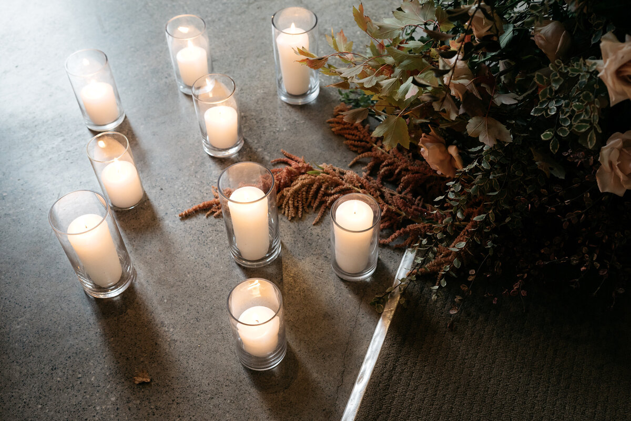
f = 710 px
true distance the rim of glass vase seen at (82, 232) to the peach rose seen at (439, 154) (centimeters) ... 53.4
grip width for the glass candle holder seen at (92, 243) (centimeters) ... 8.5
the rim of glass vase seen at (82, 232) span (centimeters) ... 9.6
length (the peach rose seen at (439, 154)) (centimeters) ... 7.8
